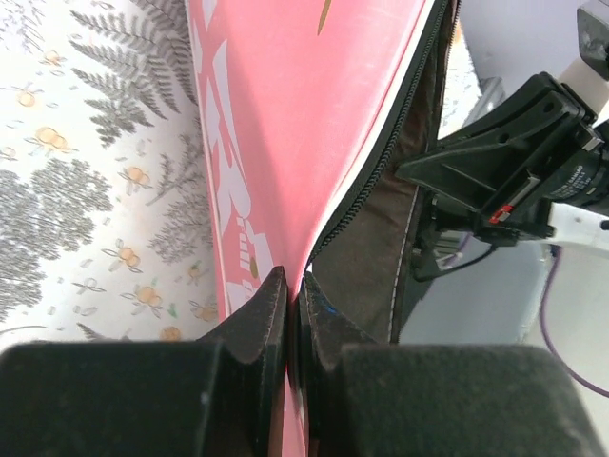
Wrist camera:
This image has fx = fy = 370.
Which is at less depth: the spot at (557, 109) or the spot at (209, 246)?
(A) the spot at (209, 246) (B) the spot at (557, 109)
B
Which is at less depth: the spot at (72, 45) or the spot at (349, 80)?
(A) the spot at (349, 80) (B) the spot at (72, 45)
A
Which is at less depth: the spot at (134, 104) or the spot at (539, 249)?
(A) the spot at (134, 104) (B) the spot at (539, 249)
A
